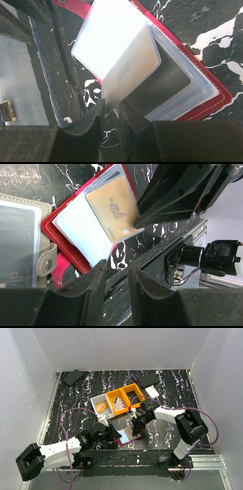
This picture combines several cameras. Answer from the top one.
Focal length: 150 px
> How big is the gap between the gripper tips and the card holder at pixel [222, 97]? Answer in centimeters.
9.4 centimeters from the fingertips.
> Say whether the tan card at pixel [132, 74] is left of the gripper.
no
